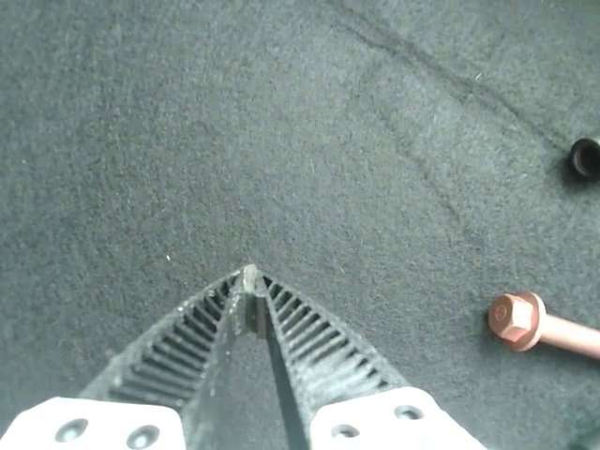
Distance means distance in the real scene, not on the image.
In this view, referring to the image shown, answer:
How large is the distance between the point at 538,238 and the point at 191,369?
151 mm

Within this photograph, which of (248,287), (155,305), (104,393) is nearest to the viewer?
(104,393)

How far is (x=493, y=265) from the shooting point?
6.76 inches

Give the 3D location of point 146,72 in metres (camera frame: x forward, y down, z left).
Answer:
(0.207, -0.076, 0.074)

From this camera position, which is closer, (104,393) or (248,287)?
(104,393)

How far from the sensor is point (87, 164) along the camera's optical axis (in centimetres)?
18.9

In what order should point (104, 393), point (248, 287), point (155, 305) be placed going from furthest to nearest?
point (155, 305)
point (248, 287)
point (104, 393)

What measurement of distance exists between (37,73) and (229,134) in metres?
0.101

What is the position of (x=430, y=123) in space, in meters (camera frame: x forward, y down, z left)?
(0.196, -0.049, -0.061)

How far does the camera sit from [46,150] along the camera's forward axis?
0.192m

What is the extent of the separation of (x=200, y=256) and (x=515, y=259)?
5.07 inches

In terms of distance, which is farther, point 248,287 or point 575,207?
point 575,207

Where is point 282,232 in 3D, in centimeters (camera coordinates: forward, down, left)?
(17.8, 0.1, 0.7)

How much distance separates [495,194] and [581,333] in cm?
6.3

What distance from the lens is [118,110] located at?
7.84 inches

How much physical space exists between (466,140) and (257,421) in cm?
14.9

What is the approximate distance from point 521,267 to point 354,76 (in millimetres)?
115

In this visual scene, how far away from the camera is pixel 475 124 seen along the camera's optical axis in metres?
0.196

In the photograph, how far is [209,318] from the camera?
10.4 cm

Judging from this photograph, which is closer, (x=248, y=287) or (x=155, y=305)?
(x=248, y=287)

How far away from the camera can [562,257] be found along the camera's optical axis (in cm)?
17.2

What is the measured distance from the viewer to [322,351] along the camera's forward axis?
9.6cm

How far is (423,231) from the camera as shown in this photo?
17.8cm
